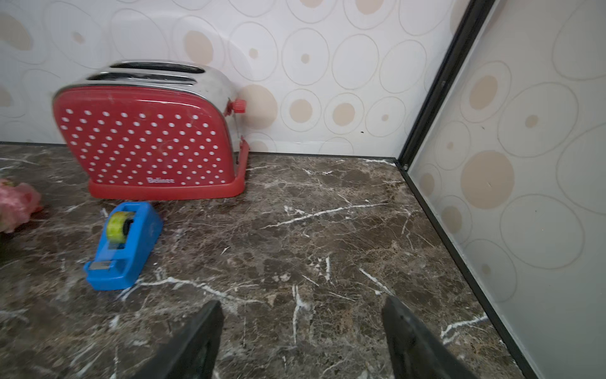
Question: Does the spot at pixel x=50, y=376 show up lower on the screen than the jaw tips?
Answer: yes

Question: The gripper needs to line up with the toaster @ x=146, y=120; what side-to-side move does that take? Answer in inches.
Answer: 9.2 to the left

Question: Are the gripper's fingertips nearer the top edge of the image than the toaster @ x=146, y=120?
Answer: no

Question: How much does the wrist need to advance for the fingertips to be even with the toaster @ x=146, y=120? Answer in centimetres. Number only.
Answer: 25.6

